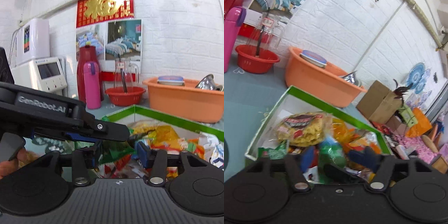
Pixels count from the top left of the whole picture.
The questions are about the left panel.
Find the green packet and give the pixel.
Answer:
(119, 150)

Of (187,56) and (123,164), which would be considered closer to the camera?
(123,164)

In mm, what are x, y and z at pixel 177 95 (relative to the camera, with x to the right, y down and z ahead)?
(190, -49, 338)

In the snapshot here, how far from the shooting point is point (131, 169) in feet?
0.510

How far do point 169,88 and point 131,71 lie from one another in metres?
0.270

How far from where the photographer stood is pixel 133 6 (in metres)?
0.485

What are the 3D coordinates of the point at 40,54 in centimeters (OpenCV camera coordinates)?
(-44.9, -34.9, 64.5)

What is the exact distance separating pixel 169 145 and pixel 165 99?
0.826ft

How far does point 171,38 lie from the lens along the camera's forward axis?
48.4 cm

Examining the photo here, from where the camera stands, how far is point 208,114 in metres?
0.318

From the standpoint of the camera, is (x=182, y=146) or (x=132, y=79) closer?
(x=182, y=146)

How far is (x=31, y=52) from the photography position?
0.602 m

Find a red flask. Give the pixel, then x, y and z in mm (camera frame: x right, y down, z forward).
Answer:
(88,55), at (-114, -268, 560)

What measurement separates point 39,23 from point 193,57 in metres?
0.892

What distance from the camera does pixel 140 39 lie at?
0.527 meters

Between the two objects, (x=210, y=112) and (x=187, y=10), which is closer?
(x=210, y=112)

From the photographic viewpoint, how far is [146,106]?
525 millimetres

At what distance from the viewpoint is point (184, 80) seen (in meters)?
0.519

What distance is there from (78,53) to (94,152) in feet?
2.406
